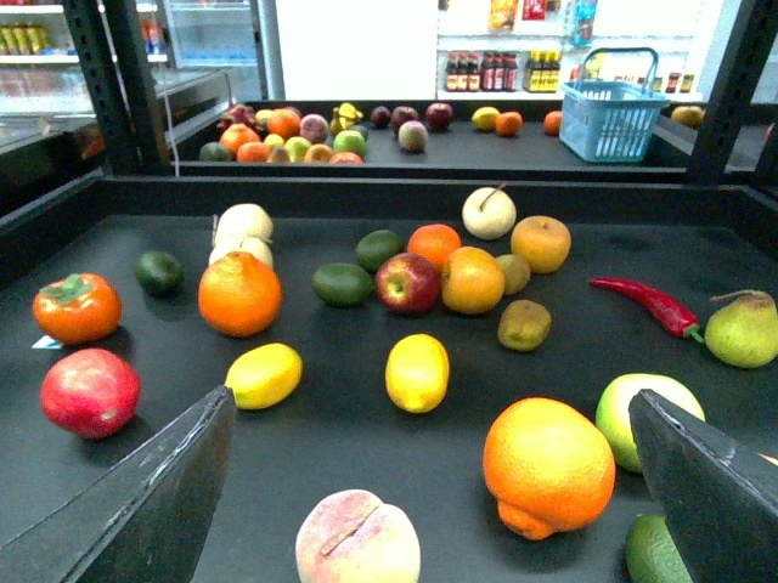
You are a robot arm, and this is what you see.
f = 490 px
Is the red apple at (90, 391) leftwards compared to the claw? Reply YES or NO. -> YES.
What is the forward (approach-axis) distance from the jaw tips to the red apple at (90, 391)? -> 25 centimeters.
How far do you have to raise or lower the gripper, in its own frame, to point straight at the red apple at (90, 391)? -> 22 centimeters down.
